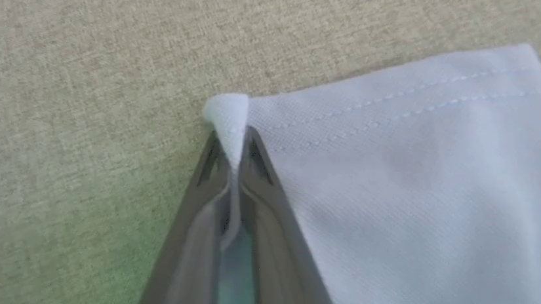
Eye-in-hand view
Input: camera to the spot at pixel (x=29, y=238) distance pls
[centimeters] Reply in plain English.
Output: About 8.5 cm.
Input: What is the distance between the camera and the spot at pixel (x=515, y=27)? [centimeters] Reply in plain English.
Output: Somewhere near 11.0 cm.
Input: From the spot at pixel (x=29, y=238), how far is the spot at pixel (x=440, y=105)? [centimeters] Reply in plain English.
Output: Estimated: 13.0 cm.
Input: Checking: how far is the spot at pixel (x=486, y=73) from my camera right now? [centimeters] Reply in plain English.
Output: That's 11.0 cm.
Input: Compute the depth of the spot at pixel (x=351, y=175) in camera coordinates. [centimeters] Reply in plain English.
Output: 10.3 cm.
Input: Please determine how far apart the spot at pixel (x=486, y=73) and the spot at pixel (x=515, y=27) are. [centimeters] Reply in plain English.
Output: Roughly 1.9 cm.
